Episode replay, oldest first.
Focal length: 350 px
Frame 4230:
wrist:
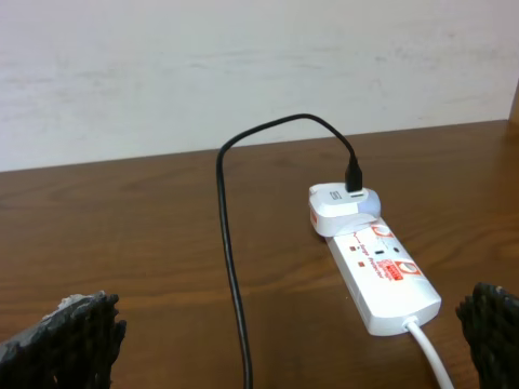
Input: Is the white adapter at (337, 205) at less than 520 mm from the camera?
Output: yep
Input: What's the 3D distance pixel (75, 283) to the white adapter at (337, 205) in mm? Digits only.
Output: 273
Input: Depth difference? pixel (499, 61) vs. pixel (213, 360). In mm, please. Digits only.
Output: 331
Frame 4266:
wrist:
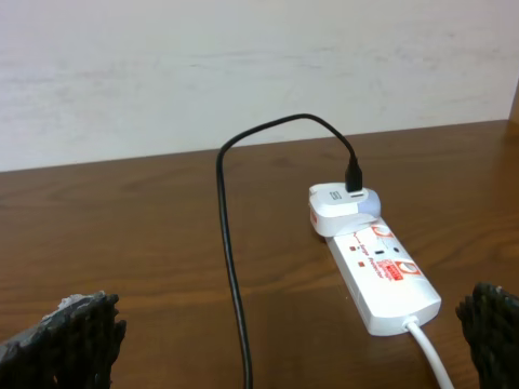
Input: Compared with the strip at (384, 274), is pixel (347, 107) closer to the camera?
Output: nope
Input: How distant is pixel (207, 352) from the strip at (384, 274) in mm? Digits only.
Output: 162
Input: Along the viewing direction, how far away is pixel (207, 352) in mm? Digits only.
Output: 279
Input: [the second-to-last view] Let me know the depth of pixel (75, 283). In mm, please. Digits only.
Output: 361
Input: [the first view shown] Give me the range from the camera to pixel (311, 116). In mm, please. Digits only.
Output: 613
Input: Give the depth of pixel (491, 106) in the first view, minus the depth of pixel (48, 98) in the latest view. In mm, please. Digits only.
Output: 92
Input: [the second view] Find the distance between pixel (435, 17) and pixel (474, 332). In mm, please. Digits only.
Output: 619
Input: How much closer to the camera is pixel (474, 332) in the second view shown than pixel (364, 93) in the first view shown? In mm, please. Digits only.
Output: 520
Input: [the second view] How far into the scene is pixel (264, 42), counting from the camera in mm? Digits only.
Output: 549
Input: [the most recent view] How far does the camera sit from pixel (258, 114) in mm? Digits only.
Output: 607
